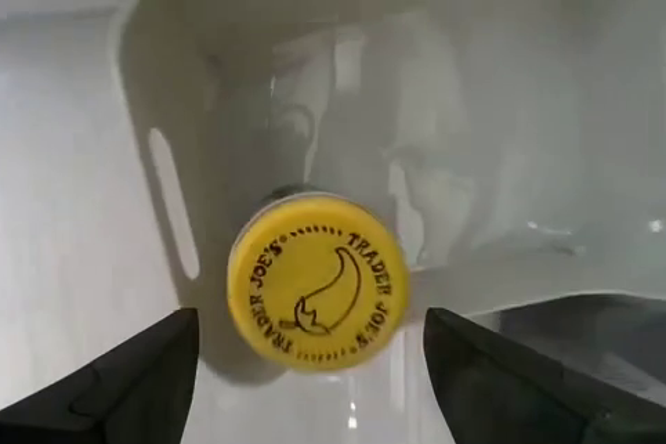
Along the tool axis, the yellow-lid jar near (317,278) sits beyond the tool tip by 0.5 in.
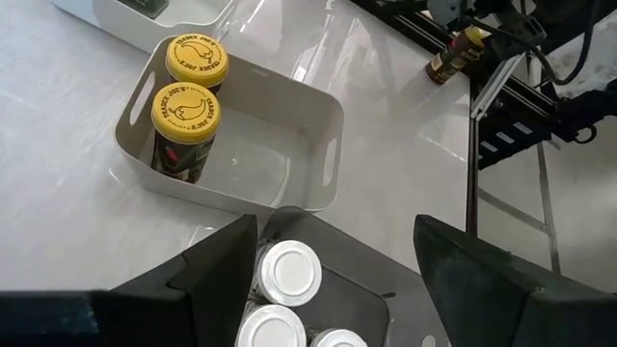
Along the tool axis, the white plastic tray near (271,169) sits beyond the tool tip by 9.9 in.
